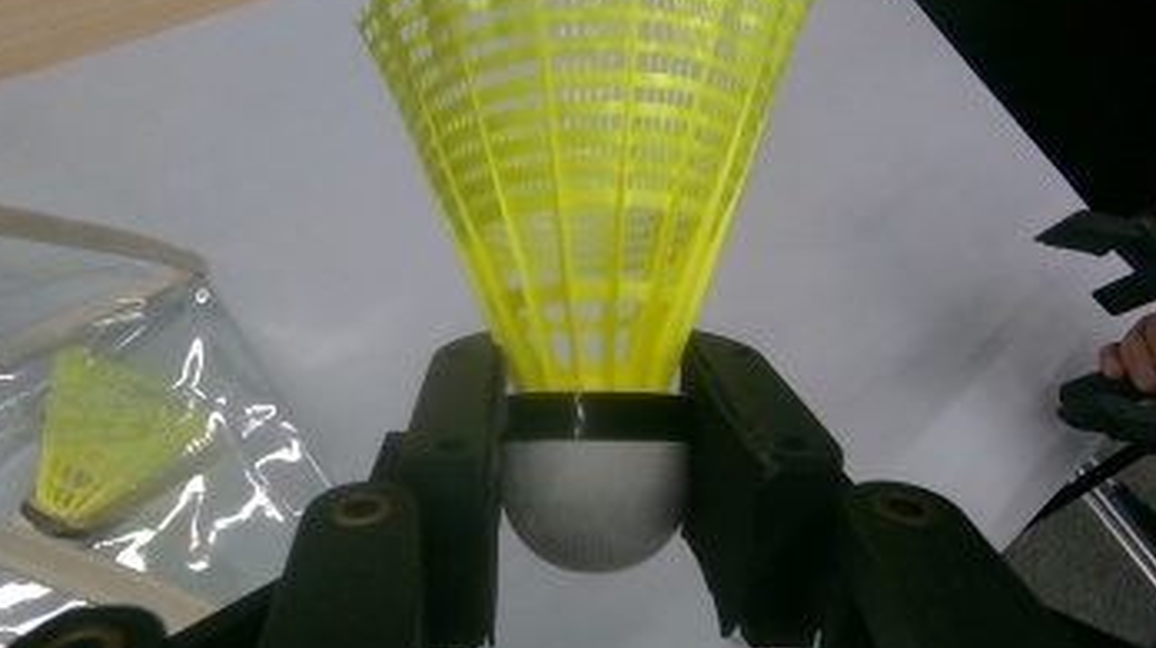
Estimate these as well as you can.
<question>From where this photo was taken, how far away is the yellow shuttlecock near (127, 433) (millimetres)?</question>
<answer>292 millimetres</answer>
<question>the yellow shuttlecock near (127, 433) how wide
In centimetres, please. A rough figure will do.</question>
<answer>6 centimetres</answer>
